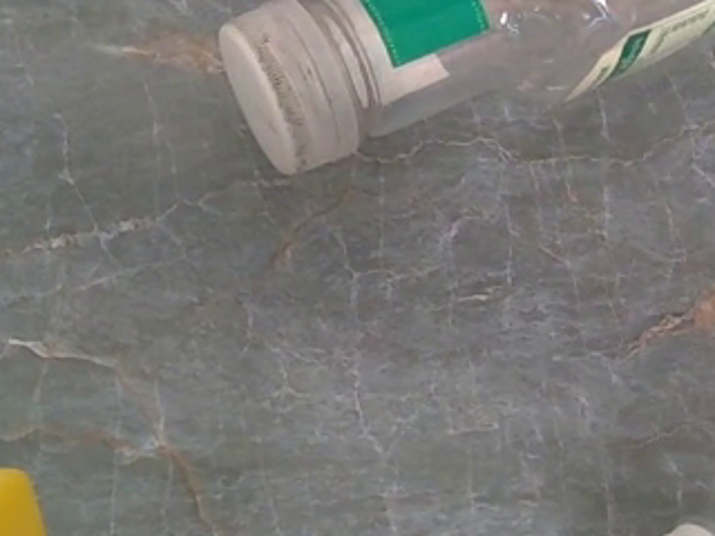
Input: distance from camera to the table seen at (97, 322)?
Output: 8.6 in
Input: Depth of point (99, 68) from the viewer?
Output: 9.2 in
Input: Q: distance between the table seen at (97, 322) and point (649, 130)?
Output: 6.5 in
